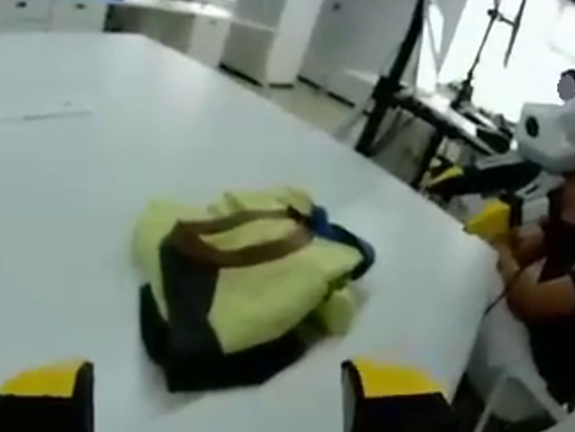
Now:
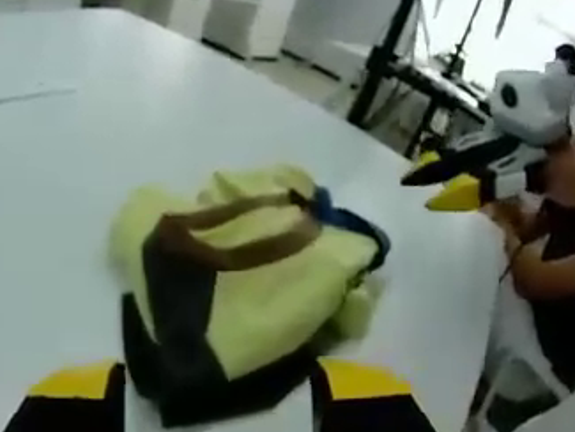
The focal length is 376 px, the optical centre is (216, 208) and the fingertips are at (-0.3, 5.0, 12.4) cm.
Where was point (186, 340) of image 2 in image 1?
[191, 321]
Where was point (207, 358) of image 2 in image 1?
[208, 335]
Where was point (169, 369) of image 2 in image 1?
[176, 344]
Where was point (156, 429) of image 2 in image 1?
[162, 391]
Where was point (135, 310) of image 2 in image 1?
[151, 297]
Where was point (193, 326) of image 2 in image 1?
[198, 310]
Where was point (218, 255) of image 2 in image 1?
[221, 256]
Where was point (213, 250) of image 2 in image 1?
[217, 251]
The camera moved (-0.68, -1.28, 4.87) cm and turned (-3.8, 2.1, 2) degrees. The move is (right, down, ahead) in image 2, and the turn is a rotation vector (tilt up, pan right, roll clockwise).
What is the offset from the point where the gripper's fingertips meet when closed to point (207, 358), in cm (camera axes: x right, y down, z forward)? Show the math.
Same point in image 1: (208, 335)
Lens distortion: small
Without the rotation = (208, 335) rotated by (3.8, -2.1, -2) degrees = (198, 308)
Shift in y = 308 - 358 = -50 px
Pixels from centre = 308 - 208 = 100 px
Depth = (focal length * move down - pixels from centre * move ahead) / shift = (376 * (-1.28) - 100 * 4.87) / (-50) = (-481.28 - 487) / (-50) = -968.28 / (-50) = 19.4 cm
Right of the camera ≈ -0.5 cm
Down from the camera ≈ 8.2 cm
Offset = (right, down, depth) - fingertips = (-0.5, 8.2, 19.4) - (-0.3, 5.0, 12.4) = (-0.2, 3.2, 7.0) cm
Between the fingers? no
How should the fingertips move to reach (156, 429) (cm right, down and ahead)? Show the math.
Same point in image 1: (162, 391)
Lens distortion: too large to triangulate
Depth ≈ 16.9 cm
Right of the camera ≈ -3.1 cm
Down from the camera ≈ 11.4 cm
Offset = (right, down, depth) - fingertips = (-3.1, 11.4, 16.9) - (-0.3, 5.0, 12.4) = (-2.8, 6.4, 4.5) cm
Between the fingers? no
